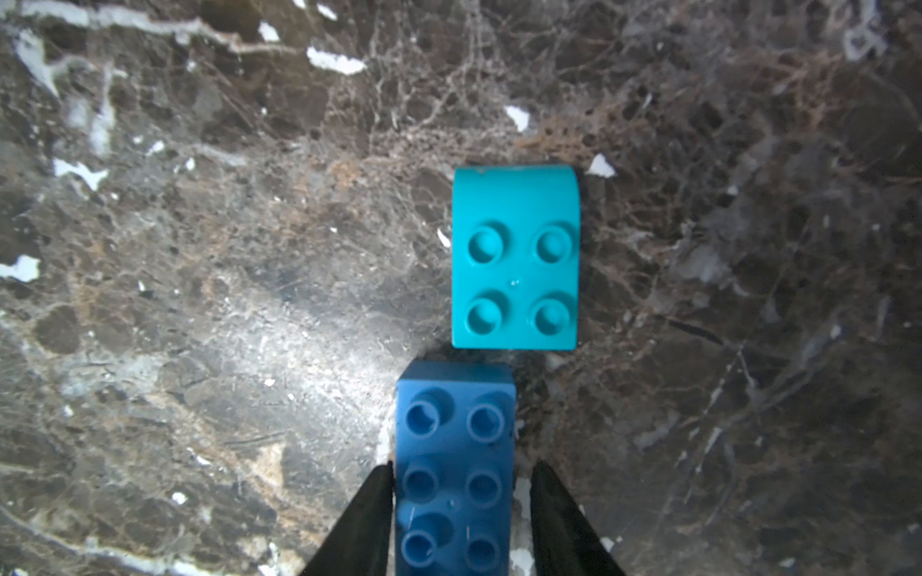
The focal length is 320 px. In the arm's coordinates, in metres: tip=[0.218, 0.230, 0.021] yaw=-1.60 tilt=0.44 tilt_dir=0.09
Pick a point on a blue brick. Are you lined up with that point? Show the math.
Blue brick: at (456, 401)
Spot straight below the gripper: (458, 480)
Gap right in the image ≈ -0.001 m
Gap up in the image ≈ 0.025 m
Image right, in the arm's axes = (cos(yaw), sin(yaw)) = (cos(-1.60), sin(-1.60)) = (-0.029, -1.000)
Image up, in the arm's axes = (-sin(yaw), cos(yaw)) = (1.000, -0.029)
Move = gap right × image right + gap up × image up = -0.001 × (-0.029, -1.000) + 0.025 × (1.000, -0.029) = (0.025, 0.000) m
Target = tip + move = (0.218, 0.230) + (0.025, 0.000) = (0.243, 0.230) m
Distance to move = √(0.025² + 0.000²) = 0.025 m
Lined up (within 0.02 m)? 0.025 ≥ 0.02, so no
